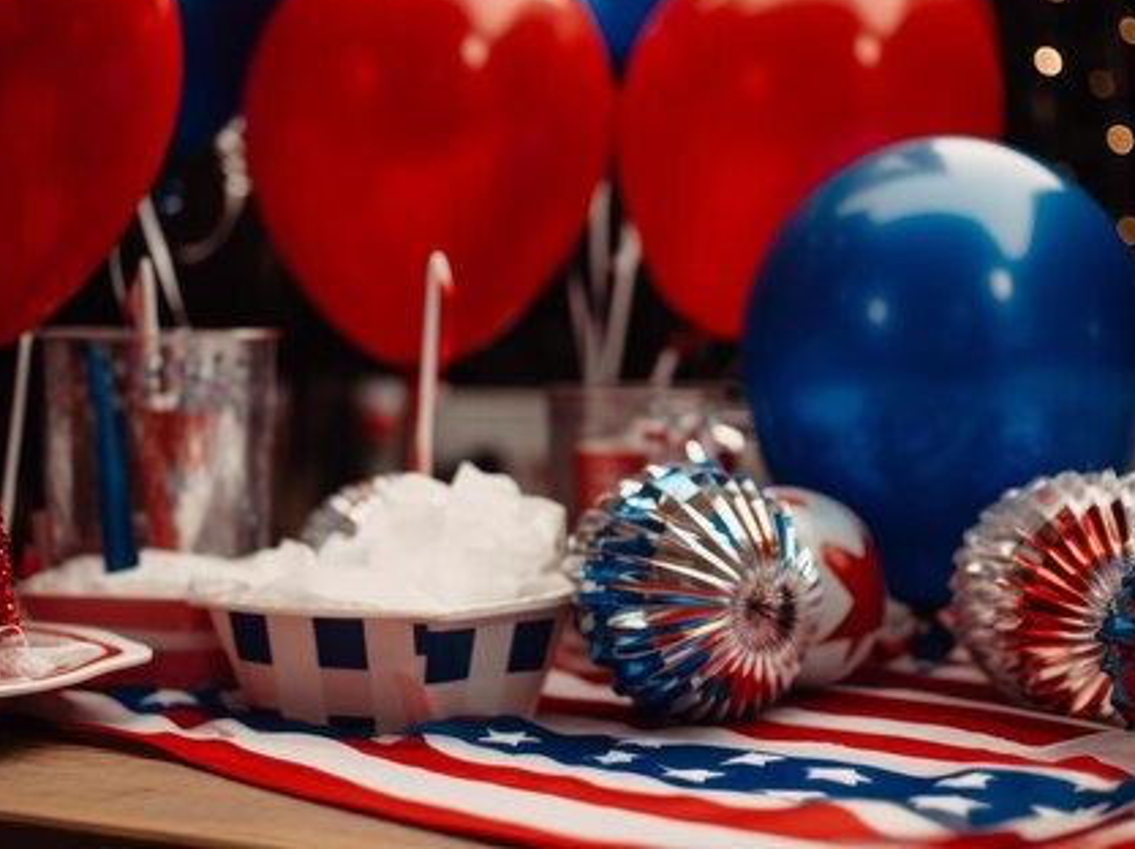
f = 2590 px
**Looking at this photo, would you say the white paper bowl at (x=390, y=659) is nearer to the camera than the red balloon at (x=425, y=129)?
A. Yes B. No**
A. Yes

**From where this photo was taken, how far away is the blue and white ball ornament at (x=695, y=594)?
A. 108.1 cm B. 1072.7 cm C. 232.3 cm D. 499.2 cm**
A. 108.1 cm

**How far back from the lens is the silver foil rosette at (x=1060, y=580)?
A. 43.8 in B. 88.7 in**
A. 43.8 in

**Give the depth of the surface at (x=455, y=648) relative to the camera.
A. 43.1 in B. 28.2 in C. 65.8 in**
A. 43.1 in

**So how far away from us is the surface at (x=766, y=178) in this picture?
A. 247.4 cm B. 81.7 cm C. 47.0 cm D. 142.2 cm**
D. 142.2 cm

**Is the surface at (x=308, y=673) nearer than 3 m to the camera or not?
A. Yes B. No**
A. Yes

